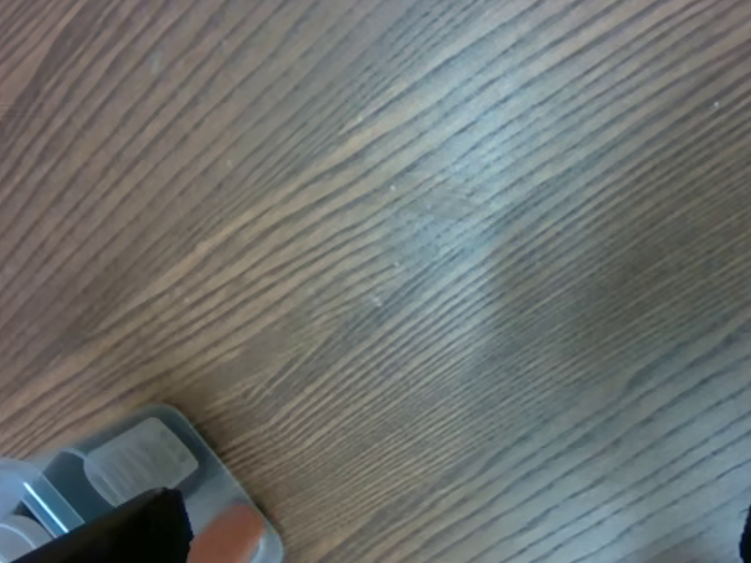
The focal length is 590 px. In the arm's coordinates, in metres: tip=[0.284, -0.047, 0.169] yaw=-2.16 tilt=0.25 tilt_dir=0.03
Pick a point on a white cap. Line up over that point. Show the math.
White cap: at (17, 535)
Going straight down, the gripper lands at: (516, 296)
Offset right in the picture: about -0.179 m
Offset up in the picture: about -0.078 m
Picture right, in the arm's axes = (cos(yaw), sin(yaw)) = (cos(-2.16), sin(-2.16)) = (-0.556, -0.831)
Picture up, in the arm's axes = (-sin(yaw), cos(yaw)) = (0.831, -0.556)
Move = offset right * picture right + offset up * picture up = -0.179 * (-0.556, -0.831) + (-0.078) * (0.831, -0.556) = (0.035, 0.192) m
Goal = tip + move = (0.284, -0.047) + (0.035, 0.192) = (0.319, 0.145) m
Distance to move = sqrt(0.035^2 + 0.192^2) = 0.195 m
Lined up to begin with (within 0.02 m)? 0.195 >= 0.02, so no
